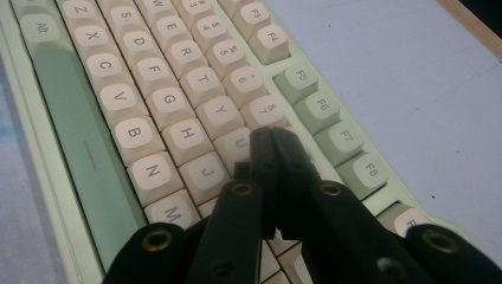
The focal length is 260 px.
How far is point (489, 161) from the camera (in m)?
0.19
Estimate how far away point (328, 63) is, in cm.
20.0
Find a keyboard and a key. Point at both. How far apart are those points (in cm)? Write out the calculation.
Keyboard: pixel (148, 79), depth ≈ 11.9 cm
Key: pixel (155, 179), depth ≈ 9.9 cm
Difference in the image plane ≈ 4.4 cm
Depth difference = 11.9 - 9.9 = 2.0 cm
Total distance = √(difference in the image plane² + depth difference²) = √(4.4² + 2.0²) = 4.8 cm
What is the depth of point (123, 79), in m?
0.12
